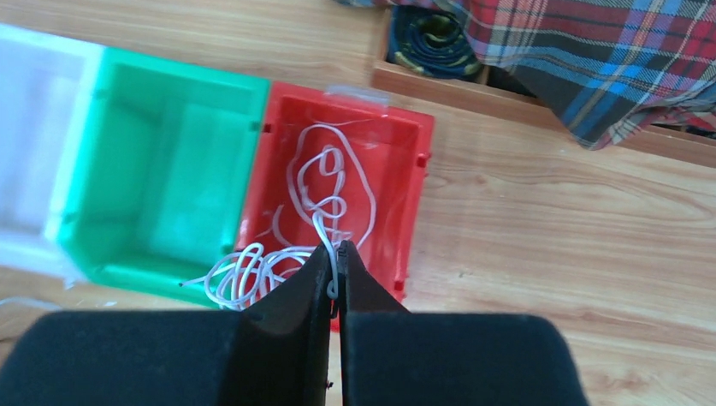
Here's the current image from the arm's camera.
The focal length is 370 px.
So which is further, pixel (293, 307) or pixel (202, 128)?
1: pixel (293, 307) 2: pixel (202, 128)
Answer:
2
How far from the camera would you say pixel (30, 392) is?
1: 0.7 in 2: 1.1 in 3: 2.0 in
Answer:
2
Using depth, how far is pixel (555, 170) from pixel (612, 106)?
1: 3.2 in 2: 4.6 in
Answer:
2
How far away does pixel (612, 106) sit from the point where this was shot?
1: 9.2 in 2: 15.7 in 3: 5.4 in
Answer:
1
Report the point-to-point distance between pixel (30, 392) and pixel (202, 128).
1: 13.2 in 2: 7.8 in 3: 4.7 in
Answer:
1
